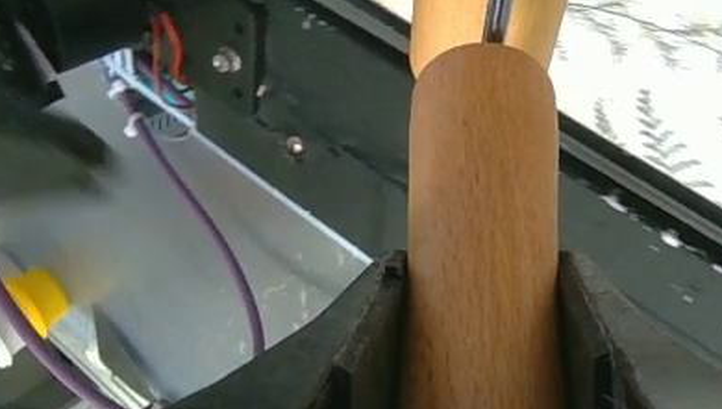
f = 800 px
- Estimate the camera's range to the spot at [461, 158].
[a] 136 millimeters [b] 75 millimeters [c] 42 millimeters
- a
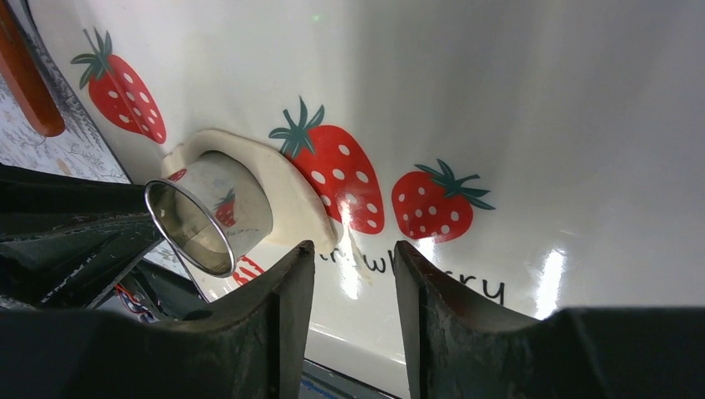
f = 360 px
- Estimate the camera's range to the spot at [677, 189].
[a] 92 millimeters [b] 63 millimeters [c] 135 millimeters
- a
